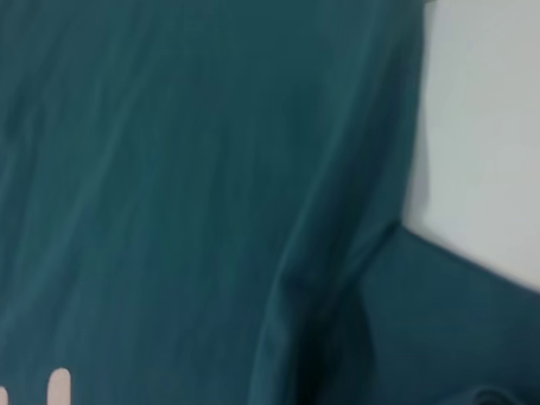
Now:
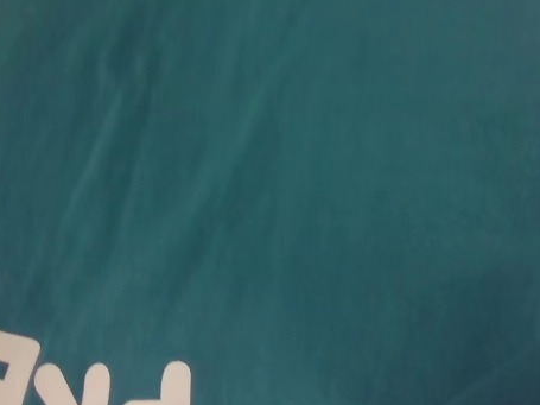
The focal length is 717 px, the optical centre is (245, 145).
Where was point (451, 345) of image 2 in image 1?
[274, 293]
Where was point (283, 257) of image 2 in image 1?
[140, 254]
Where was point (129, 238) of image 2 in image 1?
[21, 272]
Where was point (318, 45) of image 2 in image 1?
[164, 66]
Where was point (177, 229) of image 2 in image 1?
[58, 254]
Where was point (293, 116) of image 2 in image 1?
[146, 132]
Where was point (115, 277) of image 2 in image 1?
[11, 309]
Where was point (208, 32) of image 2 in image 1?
[80, 81]
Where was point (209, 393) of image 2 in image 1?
[84, 390]
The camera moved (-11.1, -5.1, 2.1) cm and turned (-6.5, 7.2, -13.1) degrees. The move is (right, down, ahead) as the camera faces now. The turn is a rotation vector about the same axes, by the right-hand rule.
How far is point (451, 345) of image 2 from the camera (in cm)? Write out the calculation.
Match in image 1: (274, 293)
Lens distortion: small
With the camera's turn undone = (274, 293) rotated by (6.5, -7.2, 13.1) degrees = (160, 203)
Disparity in x = 160 − 451 = -291 px
Pixels from centre = 160 − 245 = -85 px
Depth = (focal length × move right − pixels from centre × move ahead) ÷ disparity = (717 × (-11.1) − (-85) × 2.1) ÷ (-291) = (-7958.7 − (-178.5)) ÷ (-291) = -7780.2 ÷ (-291) = 26.7 cm
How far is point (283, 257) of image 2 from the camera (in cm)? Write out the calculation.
Match in image 1: (140, 254)
Lens distortion: small
With the camera's turn undone = (140, 254) rotated by (6.5, -7.2, 13.1) degrees = (34, 137)
Disparity in x = 34 − 283 = -249 px
Pixels from centre = 34 − 245 = -211 px
Depth = (focal length × move right − pixels from centre × move ahead) ÷ disparity = (717 × (-11.1) − (-211) × 2.1) ÷ (-249) = (-7958.7 − (-443.1)) ÷ (-249) = -7515.6 ÷ (-249) = 30.2 cm
